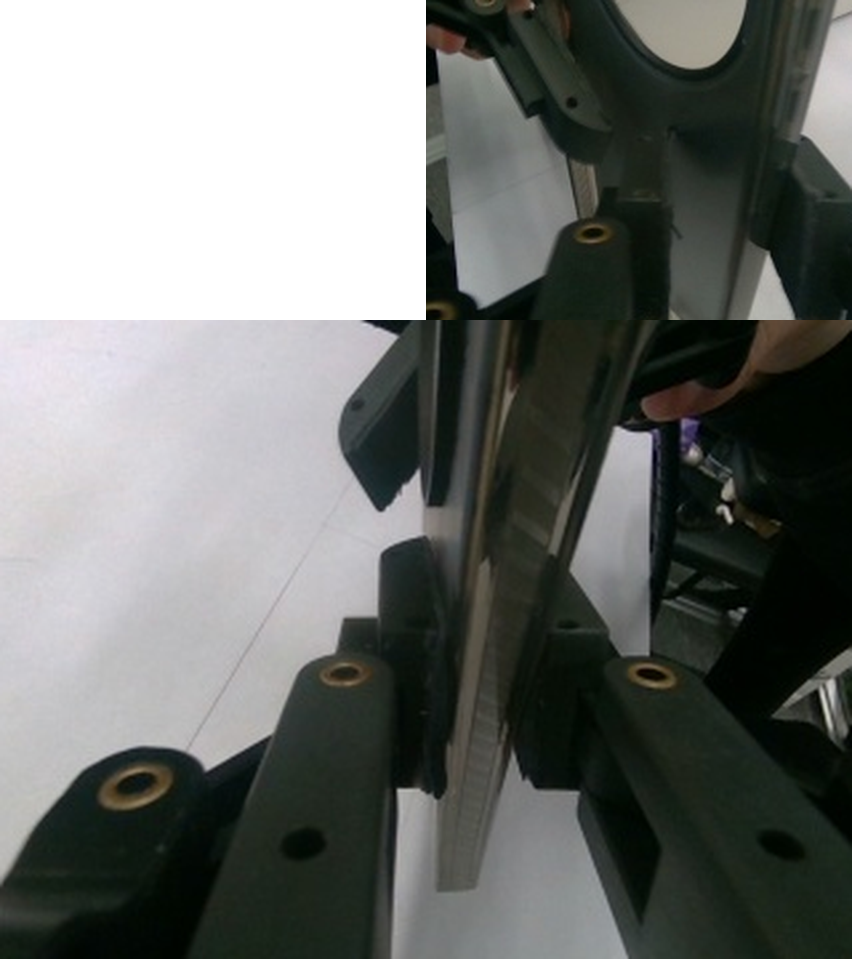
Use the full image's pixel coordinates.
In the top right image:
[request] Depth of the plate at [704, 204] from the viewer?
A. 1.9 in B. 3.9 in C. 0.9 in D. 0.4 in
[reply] B.
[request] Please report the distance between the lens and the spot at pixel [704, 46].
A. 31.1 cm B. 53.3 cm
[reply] A.
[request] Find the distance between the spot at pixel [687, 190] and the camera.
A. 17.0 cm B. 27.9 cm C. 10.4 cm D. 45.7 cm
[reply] C.
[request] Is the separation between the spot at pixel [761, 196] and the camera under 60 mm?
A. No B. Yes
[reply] A.
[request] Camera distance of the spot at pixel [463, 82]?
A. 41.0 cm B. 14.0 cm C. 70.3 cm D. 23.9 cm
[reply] A.
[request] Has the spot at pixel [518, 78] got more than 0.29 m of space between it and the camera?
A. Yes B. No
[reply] B.
